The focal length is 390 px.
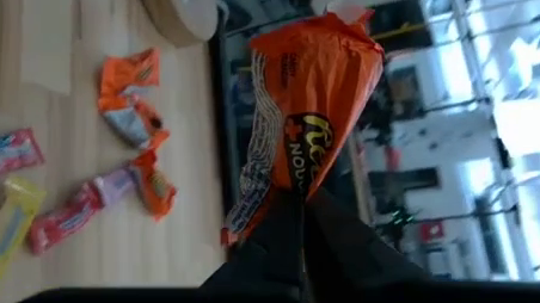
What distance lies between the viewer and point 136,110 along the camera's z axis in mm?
325

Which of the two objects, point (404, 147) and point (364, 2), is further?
point (404, 147)

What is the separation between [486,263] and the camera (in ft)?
10.994

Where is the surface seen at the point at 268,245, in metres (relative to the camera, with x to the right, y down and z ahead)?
(0.000, 0.017, 0.072)

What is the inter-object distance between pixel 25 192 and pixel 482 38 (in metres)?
4.058

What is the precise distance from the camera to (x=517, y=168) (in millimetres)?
3421

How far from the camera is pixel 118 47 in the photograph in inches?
13.50

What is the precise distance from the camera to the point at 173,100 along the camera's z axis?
0.424 meters

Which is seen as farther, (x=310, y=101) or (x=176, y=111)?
(x=176, y=111)

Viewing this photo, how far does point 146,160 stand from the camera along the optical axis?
320 mm

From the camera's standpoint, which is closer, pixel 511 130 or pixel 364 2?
pixel 364 2

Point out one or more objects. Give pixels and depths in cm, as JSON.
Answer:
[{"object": "orange candy", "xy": [301, 123], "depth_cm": 10.1}]

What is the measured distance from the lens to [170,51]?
17.12 inches

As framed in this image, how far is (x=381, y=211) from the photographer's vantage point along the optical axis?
347.9cm

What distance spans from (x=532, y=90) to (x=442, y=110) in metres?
0.827

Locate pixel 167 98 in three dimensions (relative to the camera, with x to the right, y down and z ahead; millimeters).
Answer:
(-110, -57, 413)

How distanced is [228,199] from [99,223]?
0.229 meters

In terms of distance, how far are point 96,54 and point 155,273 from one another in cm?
19.7
